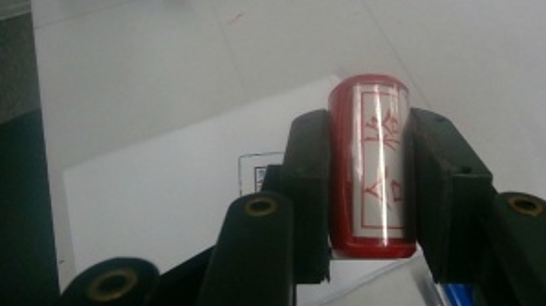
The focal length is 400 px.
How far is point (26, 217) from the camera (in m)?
0.255
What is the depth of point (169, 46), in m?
0.237
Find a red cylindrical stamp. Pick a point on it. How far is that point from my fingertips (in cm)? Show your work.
Where the fingertips would meet: pixel (364, 143), depth ~ 11.2 cm
Red cylindrical stamp: pixel (372, 189), depth ~ 8.9 cm
Ahead = object depth - fingertip depth = 8.9 - 11.2 = -2.3 cm
Right of the fingertips ~ 0.0 cm
Down from the fingertips ~ 0.9 cm
Total distance = sqrt(ahead**2 + right**2 + down**2) = sqrt((-2.3)**2 + 0.0**2 + 0.9**2) = 2.5 cm
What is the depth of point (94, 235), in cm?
18.3
